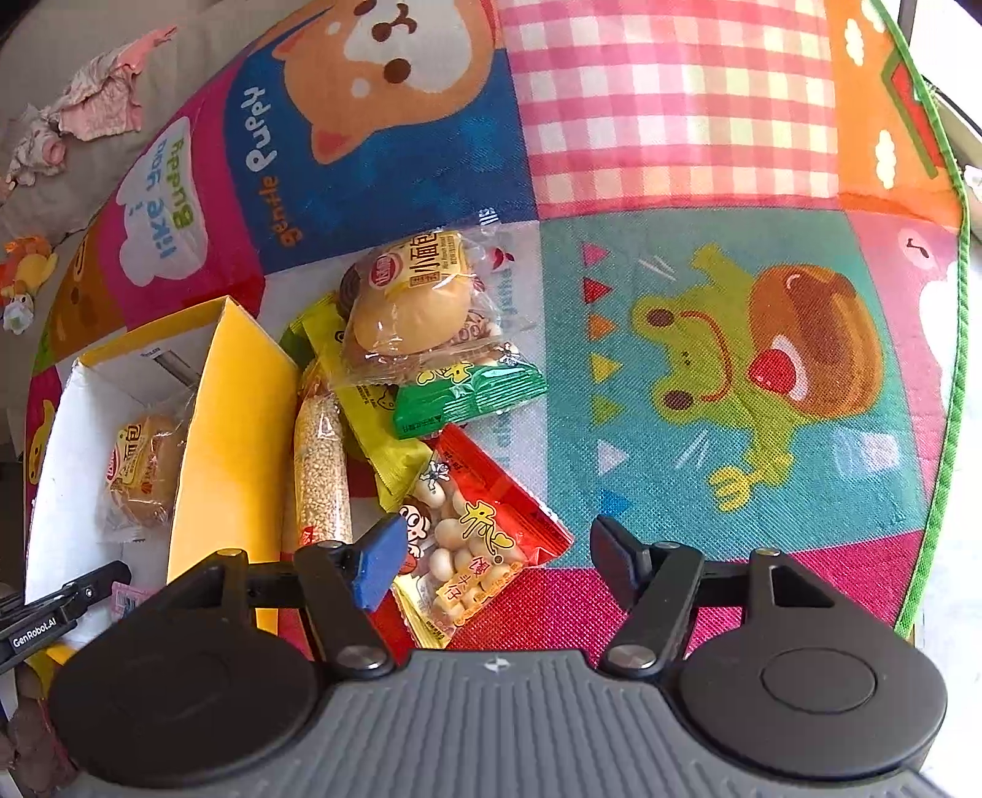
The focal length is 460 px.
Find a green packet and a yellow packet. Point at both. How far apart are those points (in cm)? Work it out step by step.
Green packet: at (473, 399), depth ≈ 20.3 cm
Yellow packet: at (375, 424), depth ≈ 20.5 cm
Difference in the image plane ≈ 4.7 cm
Depth difference = 20.5 - 20.3 = 0.2 cm
Straight-line distance = √(difference in the image plane² + depth difference²) = √(4.7² + 0.2²) = 4.7 cm
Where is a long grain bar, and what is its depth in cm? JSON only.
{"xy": [320, 467], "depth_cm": 19.3}
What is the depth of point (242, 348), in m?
0.197
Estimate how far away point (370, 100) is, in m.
0.216
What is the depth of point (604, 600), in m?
0.173
